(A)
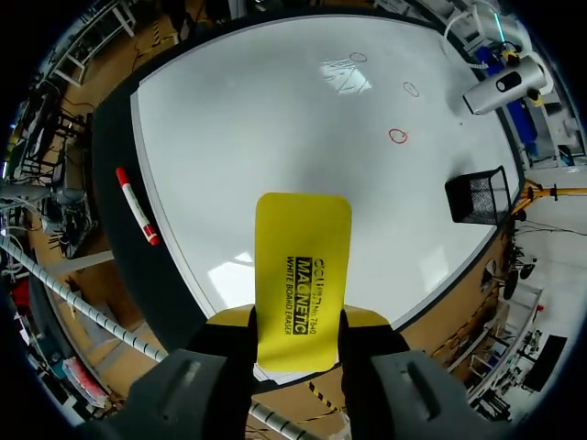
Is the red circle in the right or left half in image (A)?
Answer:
Right
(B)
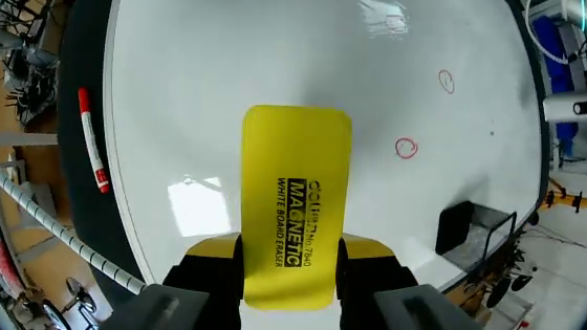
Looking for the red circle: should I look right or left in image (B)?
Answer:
Right
